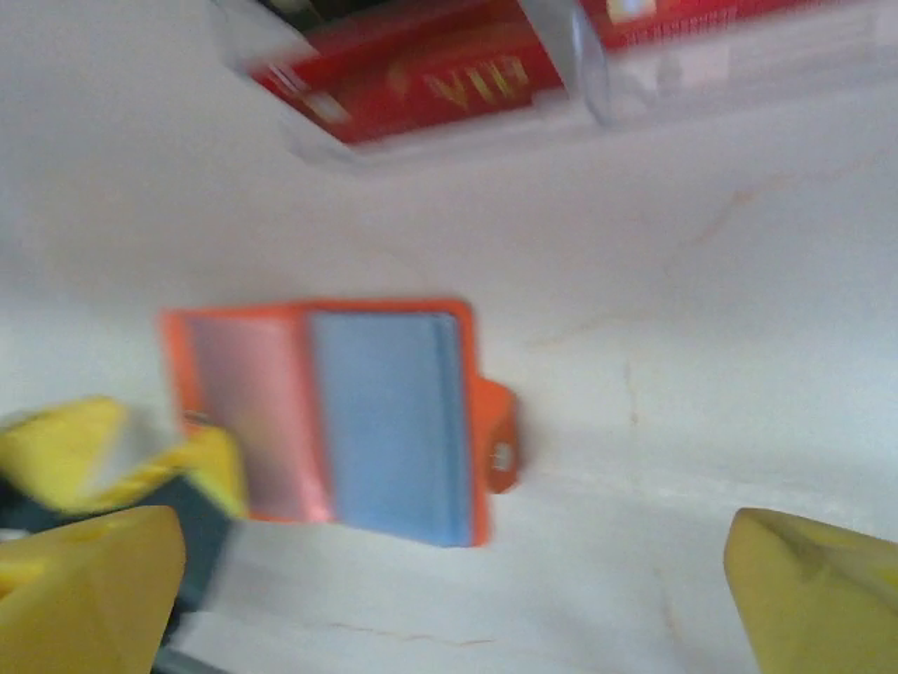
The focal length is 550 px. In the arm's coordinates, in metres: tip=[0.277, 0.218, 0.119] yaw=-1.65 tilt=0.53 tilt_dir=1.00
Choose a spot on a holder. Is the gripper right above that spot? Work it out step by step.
Holder: pixel (351, 421)
Where the gripper would land: (599, 372)
Gap right in the picture ≈ -0.103 m
Gap up in the picture ≈ -0.036 m
Picture right, in the arm's axes = (cos(yaw), sin(yaw)) = (cos(-1.65), sin(-1.65)) = (-0.079, -0.997)
Picture up, in the arm's axes = (-sin(yaw), cos(yaw)) = (0.997, -0.079)
Move = gap right · picture right + gap up · picture up = -0.103 · (-0.079, -0.997) + (-0.036) · (0.997, -0.079) = (-0.028, 0.106) m
Target = tip + move = (0.277, 0.218) + (-0.028, 0.106) = (0.249, 0.324) m
Length of the move = √((-0.028)² + 0.106²) = 0.110 m
Lined up (within 0.02 m)? 0.110 ≥ 0.02, so no
